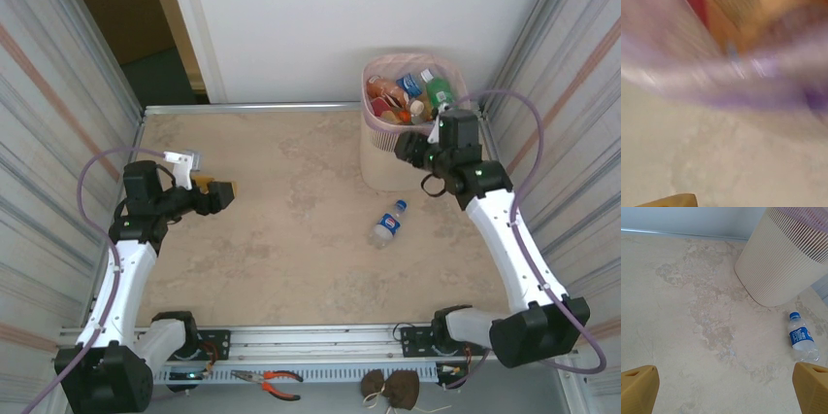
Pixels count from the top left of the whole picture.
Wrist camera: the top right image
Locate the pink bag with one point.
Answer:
[772, 82]

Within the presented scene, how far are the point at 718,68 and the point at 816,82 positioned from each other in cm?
2.8

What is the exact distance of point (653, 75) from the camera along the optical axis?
0.377ft

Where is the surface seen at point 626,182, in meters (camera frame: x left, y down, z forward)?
(0.135, 0.111, 0.527)

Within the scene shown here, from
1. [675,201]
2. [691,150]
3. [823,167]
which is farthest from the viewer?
[691,150]

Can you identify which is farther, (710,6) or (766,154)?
(766,154)

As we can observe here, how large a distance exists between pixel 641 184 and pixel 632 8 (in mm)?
373

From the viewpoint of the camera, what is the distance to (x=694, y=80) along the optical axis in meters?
0.106

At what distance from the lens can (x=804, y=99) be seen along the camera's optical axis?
103 mm

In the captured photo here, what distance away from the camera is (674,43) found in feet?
0.655

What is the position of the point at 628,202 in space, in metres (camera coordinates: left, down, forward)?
(0.128, 0.134, 0.512)

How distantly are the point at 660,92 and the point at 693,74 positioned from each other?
0.020 meters

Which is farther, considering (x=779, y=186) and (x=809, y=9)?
(x=779, y=186)

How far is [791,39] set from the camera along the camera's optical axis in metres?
0.155

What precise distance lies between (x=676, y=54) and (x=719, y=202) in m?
0.279

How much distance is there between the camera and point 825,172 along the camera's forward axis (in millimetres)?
373

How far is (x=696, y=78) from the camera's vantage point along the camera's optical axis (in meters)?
0.105

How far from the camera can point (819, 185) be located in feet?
1.220
